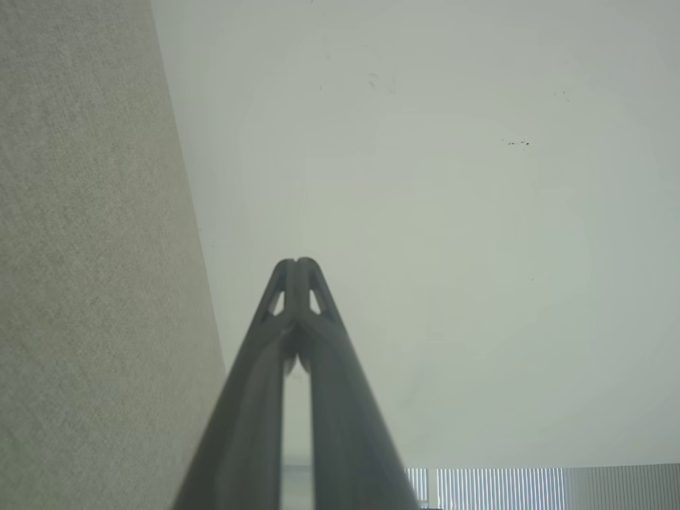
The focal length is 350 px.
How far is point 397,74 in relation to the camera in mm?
527

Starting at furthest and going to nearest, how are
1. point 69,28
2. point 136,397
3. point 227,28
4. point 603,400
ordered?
point 603,400 > point 227,28 > point 136,397 > point 69,28

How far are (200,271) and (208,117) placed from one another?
274mm

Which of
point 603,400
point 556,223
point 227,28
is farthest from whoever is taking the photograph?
point 603,400

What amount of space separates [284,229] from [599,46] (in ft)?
1.879

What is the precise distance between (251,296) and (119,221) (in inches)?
21.11

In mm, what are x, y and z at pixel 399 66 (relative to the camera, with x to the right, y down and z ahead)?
(88, -285, 521)

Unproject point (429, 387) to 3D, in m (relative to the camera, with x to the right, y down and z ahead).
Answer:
(0.227, 0.338, 0.931)

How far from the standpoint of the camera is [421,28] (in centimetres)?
49.5

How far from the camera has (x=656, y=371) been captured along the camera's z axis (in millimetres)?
979

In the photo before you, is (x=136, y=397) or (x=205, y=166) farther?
(x=205, y=166)

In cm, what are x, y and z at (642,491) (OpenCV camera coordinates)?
(86.8, 68.0, 104.6)

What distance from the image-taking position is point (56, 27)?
17.0 cm

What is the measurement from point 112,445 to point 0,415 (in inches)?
4.28

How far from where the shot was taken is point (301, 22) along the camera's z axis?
47.6cm

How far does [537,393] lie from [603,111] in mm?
702

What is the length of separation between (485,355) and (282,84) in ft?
2.532

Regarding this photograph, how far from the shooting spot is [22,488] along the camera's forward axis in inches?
6.17

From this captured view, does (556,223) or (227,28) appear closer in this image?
(227,28)

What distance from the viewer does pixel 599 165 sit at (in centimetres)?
62.8

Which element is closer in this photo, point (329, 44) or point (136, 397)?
point (136, 397)

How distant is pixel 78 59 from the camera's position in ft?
0.624

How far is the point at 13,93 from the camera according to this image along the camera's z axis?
0.144 m
